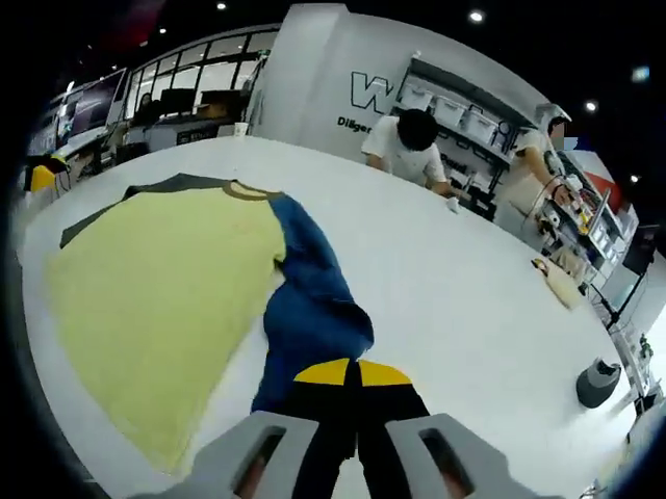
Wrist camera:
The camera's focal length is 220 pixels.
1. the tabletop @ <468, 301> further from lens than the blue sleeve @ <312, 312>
yep
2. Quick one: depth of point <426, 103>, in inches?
approximately 60.7 inches
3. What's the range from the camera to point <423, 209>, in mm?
approximately 662 millimeters
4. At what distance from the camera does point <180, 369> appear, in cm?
approximately 12.6 centimeters
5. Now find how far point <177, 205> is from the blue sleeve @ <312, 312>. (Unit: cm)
approximately 32.2 centimeters
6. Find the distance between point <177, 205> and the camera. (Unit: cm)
approximately 30.0 centimeters
